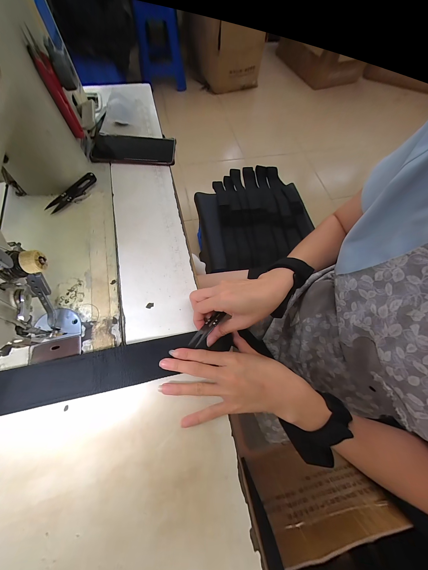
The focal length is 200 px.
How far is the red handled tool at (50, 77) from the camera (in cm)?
28.7
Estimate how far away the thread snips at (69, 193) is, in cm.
35.3
